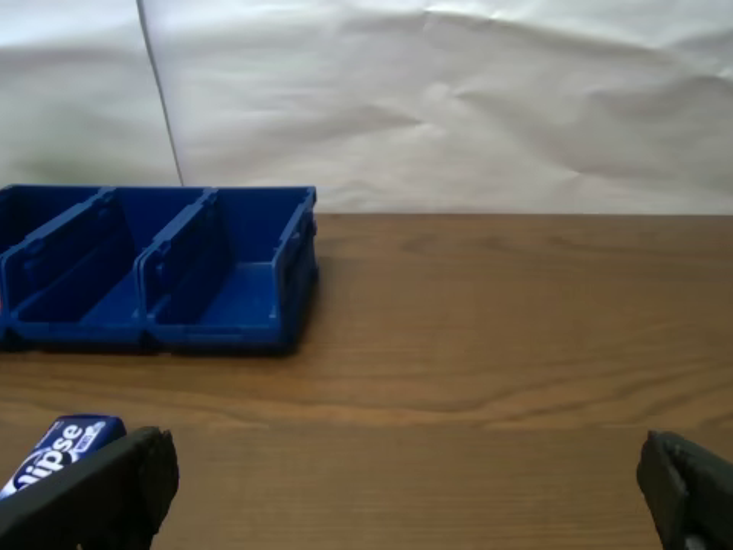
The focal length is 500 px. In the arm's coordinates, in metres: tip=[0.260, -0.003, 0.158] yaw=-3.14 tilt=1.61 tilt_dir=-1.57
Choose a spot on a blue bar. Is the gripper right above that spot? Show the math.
Blue bar: pixel (57, 454)
Spot straight below the gripper: below the image
Error right in the image ≈ -0.192 m
Error up in the image ≈ 0.088 m
Image right, in the arm's axes = (cos(yaw), sin(yaw)) = (cos(-3.14), sin(-3.14)) = (-1.000, -0.002)
Image up, in the arm's axes = (-sin(yaw), cos(yaw)) = (0.002, -1.000)
Move = error right × image right + error up × image up = -0.192 × (-1.000, -0.002) + 0.088 × (0.002, -1.000) = (0.192, -0.088) m
Target = tip + move = (0.260, -0.003) + (0.192, -0.088) = (0.452, -0.091) m
Length of the move = √(0.192² + (-0.088)²) = 0.211 m
Lined up (within 0.02 m)? 0.211 ≥ 0.02, so no
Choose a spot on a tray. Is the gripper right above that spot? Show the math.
Tray: pixel (232, 326)
Spot straight below the gripper: below the image
Error right in the image ≈ -0.153 m
Error up in the image ≈ 0.220 m
Image right, in the arm's axes = (cos(yaw), sin(yaw)) = (cos(-3.14), sin(-3.14)) = (-1.000, -0.002)
Image up, in the arm's axes = (-sin(yaw), cos(yaw)) = (0.002, -1.000)
Move = error right × image right + error up × image up = -0.153 × (-1.000, -0.002) + 0.220 × (0.002, -1.000) = (0.153, -0.220) m
Target = tip + move = (0.260, -0.003) + (0.153, -0.220) = (0.413, -0.223) m
Length of the move = √(0.153² + (-0.220)²) = 0.268 m
Lined up (within 0.02 m)? 0.268 ≥ 0.02, so no
